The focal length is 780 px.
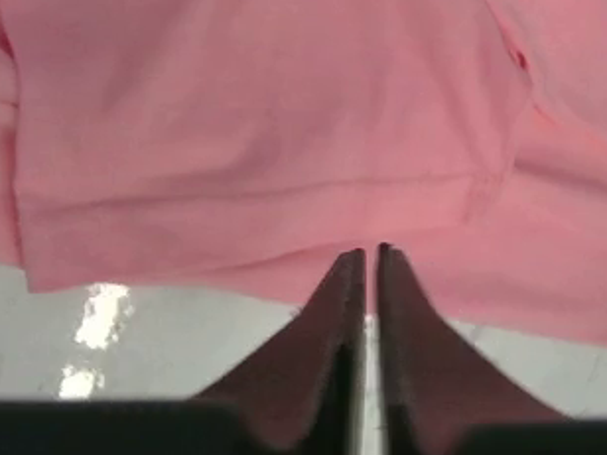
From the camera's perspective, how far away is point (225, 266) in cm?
26.9

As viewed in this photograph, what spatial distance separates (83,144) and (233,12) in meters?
0.061

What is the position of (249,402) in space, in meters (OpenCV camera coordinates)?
(-0.005, 0.018, 0.081)

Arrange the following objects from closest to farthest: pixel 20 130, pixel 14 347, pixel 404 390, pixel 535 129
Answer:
1. pixel 404 390
2. pixel 20 130
3. pixel 14 347
4. pixel 535 129

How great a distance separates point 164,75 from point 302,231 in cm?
7.4

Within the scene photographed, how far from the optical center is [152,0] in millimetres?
229

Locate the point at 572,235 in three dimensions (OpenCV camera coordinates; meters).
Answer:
(0.119, 0.004, 0.334)

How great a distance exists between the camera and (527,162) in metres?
0.311

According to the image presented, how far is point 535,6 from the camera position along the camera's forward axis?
0.286m

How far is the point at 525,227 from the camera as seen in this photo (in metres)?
0.321

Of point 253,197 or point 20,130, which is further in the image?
point 253,197

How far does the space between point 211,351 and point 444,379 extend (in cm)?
19.9

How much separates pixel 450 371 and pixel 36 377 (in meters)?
0.196

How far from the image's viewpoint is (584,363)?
1.200 feet

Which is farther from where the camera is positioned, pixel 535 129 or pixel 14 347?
pixel 535 129

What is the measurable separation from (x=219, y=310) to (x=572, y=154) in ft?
0.531

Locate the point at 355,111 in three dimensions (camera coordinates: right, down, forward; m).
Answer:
(0.018, -0.041, 0.268)

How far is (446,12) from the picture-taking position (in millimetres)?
268

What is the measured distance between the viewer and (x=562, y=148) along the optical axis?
317mm

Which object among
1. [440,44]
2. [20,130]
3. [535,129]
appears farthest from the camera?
[535,129]

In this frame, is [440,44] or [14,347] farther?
[440,44]

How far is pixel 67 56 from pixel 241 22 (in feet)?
0.174

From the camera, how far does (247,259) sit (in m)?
0.271
